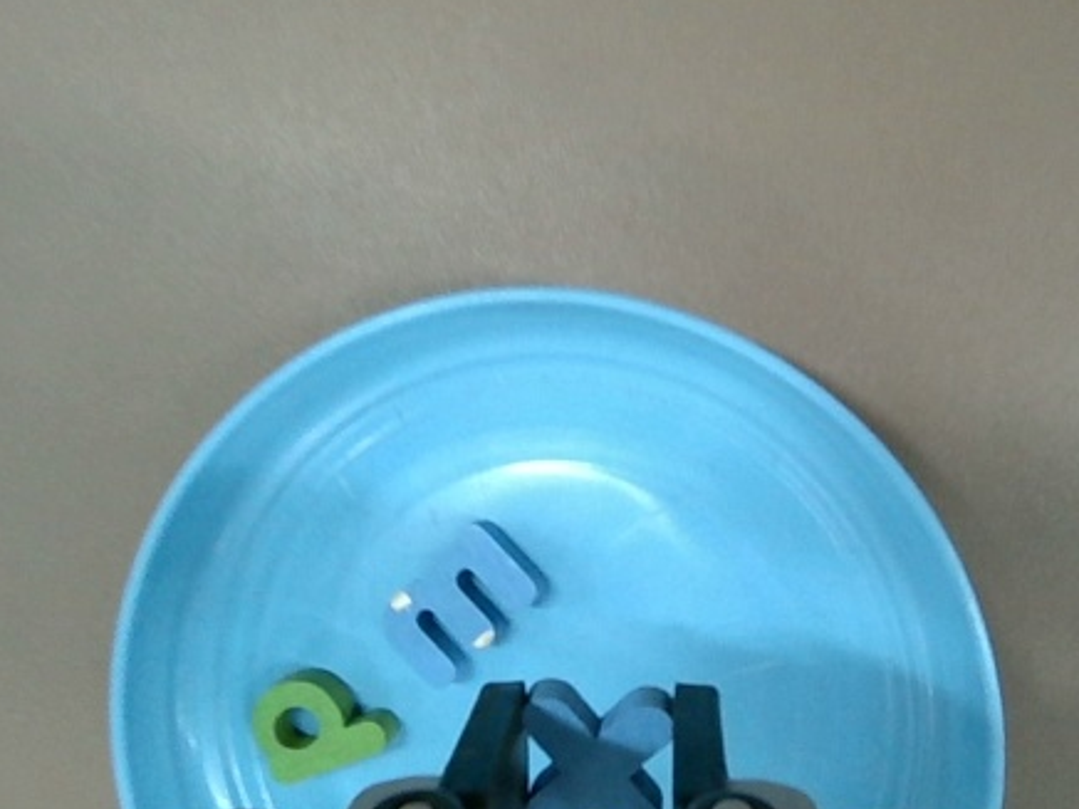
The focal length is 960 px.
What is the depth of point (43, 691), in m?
0.250
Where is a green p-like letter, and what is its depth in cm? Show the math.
Position in the image: (310, 723)
Edges: (308, 669), (340, 765)
Size in pixels = sqrt((340 - 308)^2 + (765 - 669)^2) = 101 px
True size ≈ 2.4 cm
Depth = focal length * true size / size in pixels = 960 * 2.4 / 101 = 22.8 cm
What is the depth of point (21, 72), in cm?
24.0
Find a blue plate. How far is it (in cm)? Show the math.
Position in the image: (728, 538)
Edges: (134, 569), (961, 569)
Size in pixels = 961 - 134 = 827 px
True size ≈ 18.1 cm
Depth = focal length * true size / size in pixels = 960 * 18.1 / 827 = 21.0 cm
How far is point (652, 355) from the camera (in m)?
0.212
